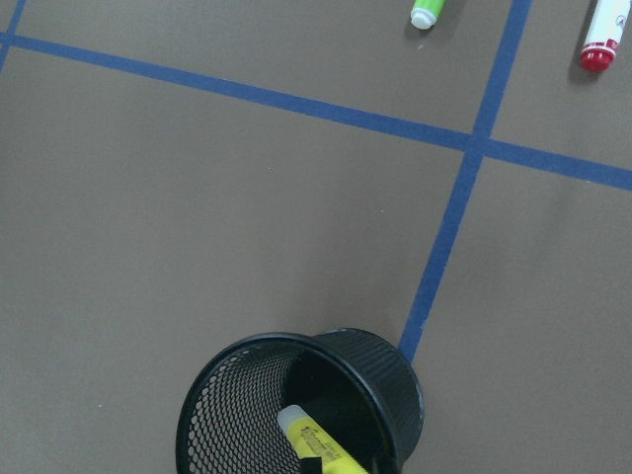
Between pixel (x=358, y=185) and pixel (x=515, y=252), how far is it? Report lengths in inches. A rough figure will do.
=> about 4in
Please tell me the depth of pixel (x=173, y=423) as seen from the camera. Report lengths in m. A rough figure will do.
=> about 0.29m
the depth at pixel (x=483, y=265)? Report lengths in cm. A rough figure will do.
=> about 24cm
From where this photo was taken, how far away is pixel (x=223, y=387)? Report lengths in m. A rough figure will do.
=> about 0.22m
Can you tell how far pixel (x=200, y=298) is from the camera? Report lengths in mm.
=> about 299mm
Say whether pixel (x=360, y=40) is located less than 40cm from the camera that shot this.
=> yep
